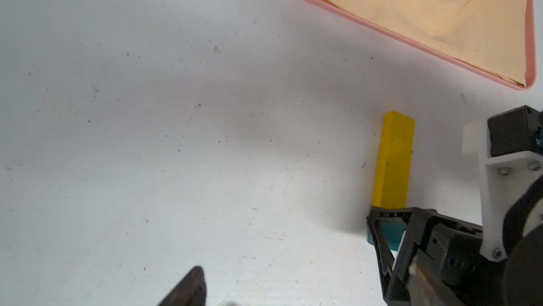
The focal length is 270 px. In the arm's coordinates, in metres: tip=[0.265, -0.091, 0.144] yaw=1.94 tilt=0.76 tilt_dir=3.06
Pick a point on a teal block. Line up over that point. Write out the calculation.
Teal block: at (390, 240)
Going straight down, the gripper lands at: (242, 224)
Gap right in the image ≈ 0.113 m
Gap up in the image ≈ -0.014 m
Image right, in the arm's axes = (cos(yaw), sin(yaw)) = (cos(1.94), sin(1.94)) = (-0.361, 0.933)
Image up, in the arm's axes = (-sin(yaw), cos(yaw)) = (-0.933, -0.361)
Move = gap right × image right + gap up × image up = 0.113 × (-0.361, 0.933) + (-0.014) × (-0.933, -0.361) = (-0.028, 0.110) m
Target = tip + move = (0.265, -0.091) + (-0.028, 0.110) = (0.237, 0.019) m
Distance to move = √((-0.028)² + 0.110²) = 0.114 m
Already lined up (within 0.02 m)? 0.114 ≥ 0.02, so no
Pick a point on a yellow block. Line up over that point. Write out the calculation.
Yellow block: at (392, 163)
Going straight down, the gripper lands at: (242, 224)
Gap right in the image ≈ 0.138 m
Gap up in the image ≈ 0.046 m
Image right, in the arm's axes = (cos(yaw), sin(yaw)) = (cos(1.94), sin(1.94)) = (-0.361, 0.933)
Image up, in the arm's axes = (-sin(yaw), cos(yaw)) = (-0.933, -0.361)
Move = gap right × image right + gap up × image up = 0.138 × (-0.361, 0.933) + 0.046 × (-0.933, -0.361) = (-0.093, 0.112) m
Target = tip + move = (0.265, -0.091) + (-0.093, 0.112) = (0.172, 0.021) m
Distance to move = √((-0.093)² + 0.112²) = 0.146 m
Already lined up (within 0.02 m)? 0.146 ≥ 0.02, so no
